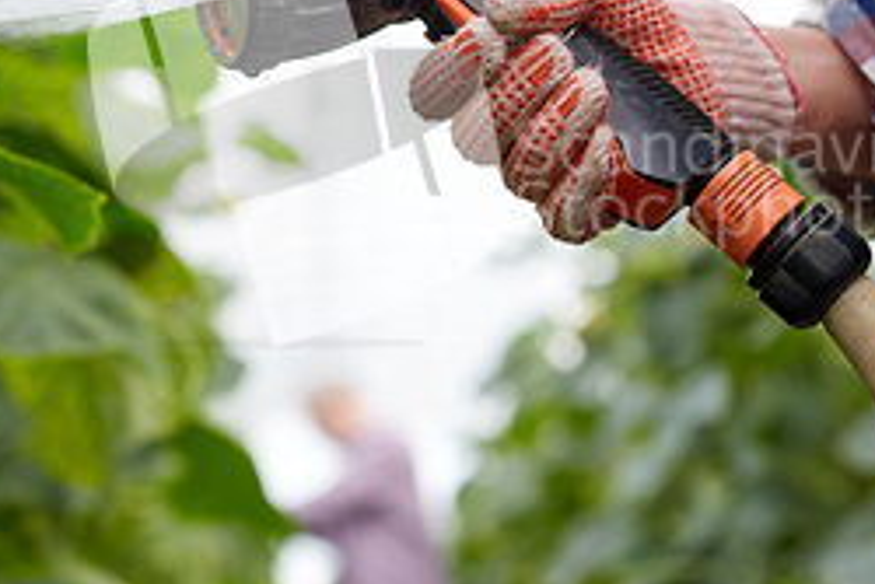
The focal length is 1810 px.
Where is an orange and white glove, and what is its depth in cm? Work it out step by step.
Position in the image: (568, 103)
Edge pixels: (411, 103), (778, 61)
Size in pixels = sqrt((778 - 411)^2 + (103 - 61)^2) = 369 px
Physical size ≈ 11.8 cm
Depth = focal length * physical size / size in pixels = 1810 * 11.8 / 369 = 57.9 cm
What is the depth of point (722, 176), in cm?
57.3
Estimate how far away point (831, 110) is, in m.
0.65
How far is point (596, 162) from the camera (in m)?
0.57
